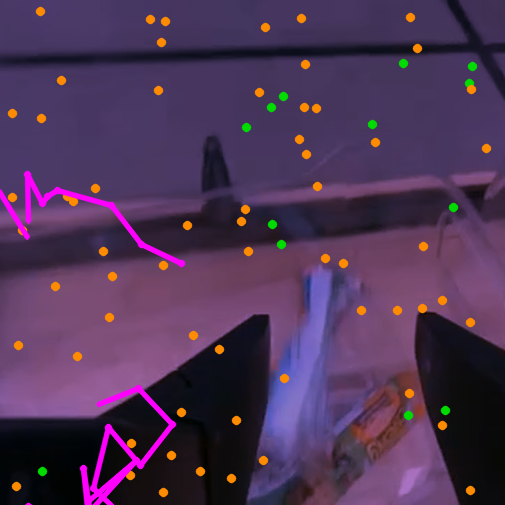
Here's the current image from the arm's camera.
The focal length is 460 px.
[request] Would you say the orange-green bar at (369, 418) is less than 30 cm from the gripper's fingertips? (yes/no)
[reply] yes
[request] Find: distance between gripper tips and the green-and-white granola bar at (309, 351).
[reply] roughly 12.6 cm
